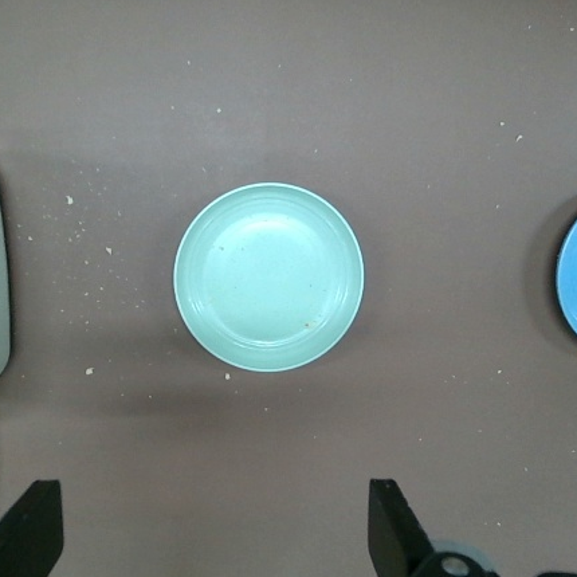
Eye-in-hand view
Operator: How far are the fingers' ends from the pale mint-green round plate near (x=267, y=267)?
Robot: approx 40.7 centimetres
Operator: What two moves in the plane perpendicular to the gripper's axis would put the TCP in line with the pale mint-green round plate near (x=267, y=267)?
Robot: right by 2.9 centimetres, up by 5.5 centimetres
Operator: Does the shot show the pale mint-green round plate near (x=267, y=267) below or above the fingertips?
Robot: above
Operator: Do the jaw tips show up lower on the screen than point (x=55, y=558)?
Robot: no
